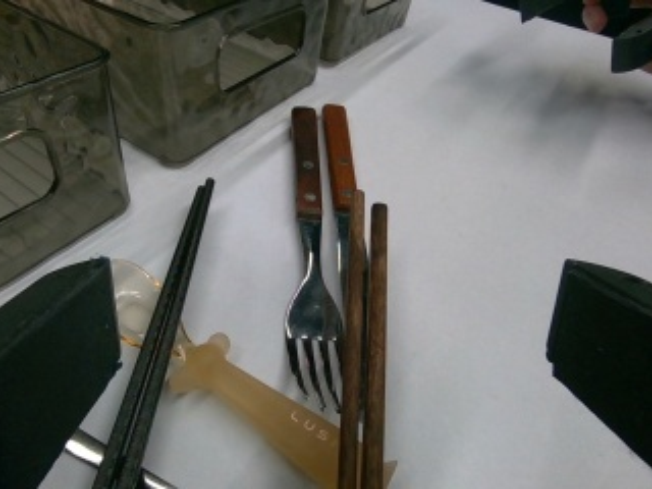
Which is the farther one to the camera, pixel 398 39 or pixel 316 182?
pixel 398 39

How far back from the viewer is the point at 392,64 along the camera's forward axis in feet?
1.228

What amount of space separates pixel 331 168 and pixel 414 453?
151 mm

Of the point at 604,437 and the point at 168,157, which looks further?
the point at 168,157

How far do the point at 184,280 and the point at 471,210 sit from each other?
167mm

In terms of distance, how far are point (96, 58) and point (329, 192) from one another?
0.423 ft

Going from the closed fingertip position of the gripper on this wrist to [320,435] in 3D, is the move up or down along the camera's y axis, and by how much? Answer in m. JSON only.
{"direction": "down", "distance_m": 0.053}

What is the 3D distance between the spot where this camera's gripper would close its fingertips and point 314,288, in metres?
0.082

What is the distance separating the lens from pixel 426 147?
29.7 cm

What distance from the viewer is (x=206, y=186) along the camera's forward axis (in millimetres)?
215

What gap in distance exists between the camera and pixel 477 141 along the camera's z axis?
313mm

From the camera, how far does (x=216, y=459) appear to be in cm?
14.5

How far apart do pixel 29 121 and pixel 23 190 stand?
0.265ft

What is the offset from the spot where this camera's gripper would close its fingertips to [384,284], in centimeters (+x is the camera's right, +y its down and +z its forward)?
(2.1, 0.8, 5.6)

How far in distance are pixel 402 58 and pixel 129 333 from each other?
0.325 m

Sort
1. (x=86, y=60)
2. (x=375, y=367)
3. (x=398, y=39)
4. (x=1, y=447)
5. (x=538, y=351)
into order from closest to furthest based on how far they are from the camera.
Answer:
1. (x=1, y=447)
2. (x=375, y=367)
3. (x=86, y=60)
4. (x=538, y=351)
5. (x=398, y=39)

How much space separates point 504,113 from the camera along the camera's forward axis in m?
0.349

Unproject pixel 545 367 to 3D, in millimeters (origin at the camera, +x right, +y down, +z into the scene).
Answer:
(93, 53, 195)

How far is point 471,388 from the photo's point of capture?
0.182 metres

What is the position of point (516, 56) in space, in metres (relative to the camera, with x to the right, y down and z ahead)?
(0.179, -0.178, 0.429)

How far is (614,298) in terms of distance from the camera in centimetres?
7.6

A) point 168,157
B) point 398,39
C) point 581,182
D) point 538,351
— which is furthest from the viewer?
point 398,39

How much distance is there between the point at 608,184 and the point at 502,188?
0.081 metres

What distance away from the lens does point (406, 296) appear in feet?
0.682

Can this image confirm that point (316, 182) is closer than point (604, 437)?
No

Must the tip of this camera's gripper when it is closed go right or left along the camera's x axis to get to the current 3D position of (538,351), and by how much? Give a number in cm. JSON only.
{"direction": "right", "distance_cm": 9.2}

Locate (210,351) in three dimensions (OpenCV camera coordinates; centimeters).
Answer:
(-4.2, 3.9, 16.0)
